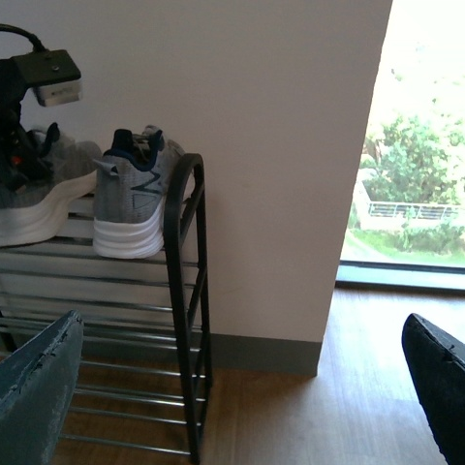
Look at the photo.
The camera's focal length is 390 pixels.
Suppose the camera were aimed squarely at the floor sneaker @ 135,171. Which way, left or right, should it pan to center the grey sneaker @ 31,215?
A) left
B) right
Answer: A)
Told to pick the object farther right in the photo, which should the robot choose: the floor sneaker @ 135,171 or the grey sneaker @ 31,215?
A) the grey sneaker
B) the floor sneaker
Answer: B)
